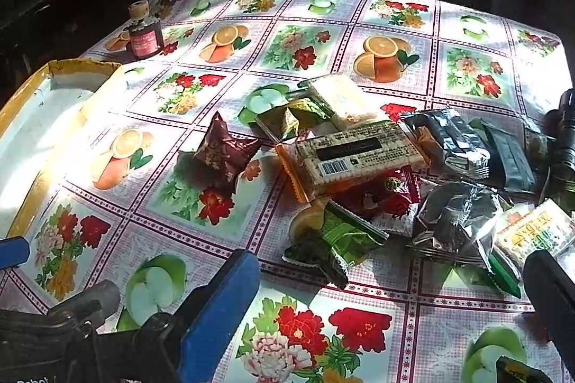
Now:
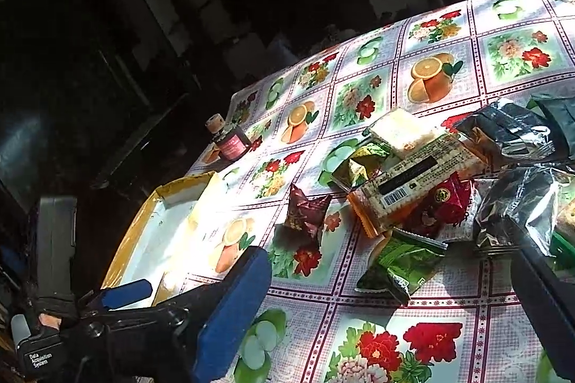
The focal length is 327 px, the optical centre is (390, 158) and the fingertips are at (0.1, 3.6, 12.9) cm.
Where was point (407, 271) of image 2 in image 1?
[342, 251]
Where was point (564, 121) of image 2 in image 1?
[504, 154]
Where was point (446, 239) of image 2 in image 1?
[383, 228]
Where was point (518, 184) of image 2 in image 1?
[464, 198]
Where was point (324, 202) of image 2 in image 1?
[252, 146]
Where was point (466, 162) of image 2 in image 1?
[410, 157]
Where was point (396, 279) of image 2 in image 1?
[338, 260]
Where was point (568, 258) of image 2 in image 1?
[496, 277]
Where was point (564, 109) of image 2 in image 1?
[506, 143]
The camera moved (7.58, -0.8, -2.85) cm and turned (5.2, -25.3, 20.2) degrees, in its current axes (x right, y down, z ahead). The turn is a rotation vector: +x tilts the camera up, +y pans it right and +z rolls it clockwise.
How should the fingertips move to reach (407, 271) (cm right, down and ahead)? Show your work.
In image 1: (342, 251)
Lens distortion: small
Without the rotation = (342, 251) rotated by (-5.2, 25.3, -20.2) degrees = (533, 275)
Shift in x = 533 - 407 = 126 px
Pixels from centre = 533 - 390 = 143 px
Depth = (focal length * move right - pixels from centre * move ahead) / shift = (327 * 7.58 - 143 * (-2.85)) / 126 = (2478.66 - (-407.55)) / 126 = 2886.21 / 126 = 22.9 cm
Right of the camera ~ 1.2 cm
Down from the camera ~ 8.3 cm
Offset = (right, down, depth) - fingertips = (1.2, 8.3, 22.9) - (0.1, 3.6, 12.9) = (1.1, 4.7, 10.0) cm
Between the fingers? no
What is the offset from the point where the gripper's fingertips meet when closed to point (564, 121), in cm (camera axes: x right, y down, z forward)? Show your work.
In image 1: (504, 154)
Lens distortion: too large to triangulate
Estimated depth ~ 27.0 cm
Right of the camera ~ 16.0 cm
Down from the camera ~ -3.4 cm
Offset = (right, down, depth) - fingertips = (16.0, -3.4, 27.0) - (0.1, 3.6, 12.9) = (15.9, -7.0, 14.1) cm
Between the fingers? no
